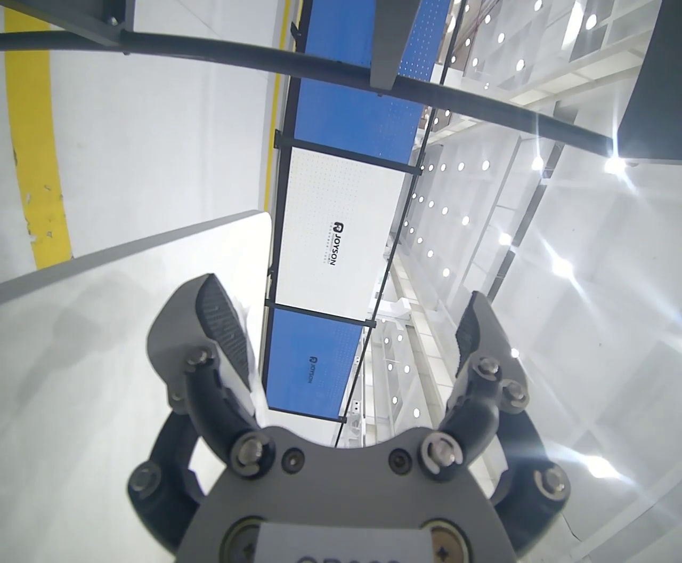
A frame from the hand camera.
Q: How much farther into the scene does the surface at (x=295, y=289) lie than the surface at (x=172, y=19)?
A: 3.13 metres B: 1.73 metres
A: B
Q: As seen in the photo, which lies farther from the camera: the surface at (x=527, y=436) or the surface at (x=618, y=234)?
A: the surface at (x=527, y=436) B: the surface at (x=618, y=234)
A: B
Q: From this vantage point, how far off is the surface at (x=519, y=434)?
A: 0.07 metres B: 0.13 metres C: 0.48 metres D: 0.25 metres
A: A
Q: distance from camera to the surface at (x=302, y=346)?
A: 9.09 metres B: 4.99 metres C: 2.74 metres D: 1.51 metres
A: C
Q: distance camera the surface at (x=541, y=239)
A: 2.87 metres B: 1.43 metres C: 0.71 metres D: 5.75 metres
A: D
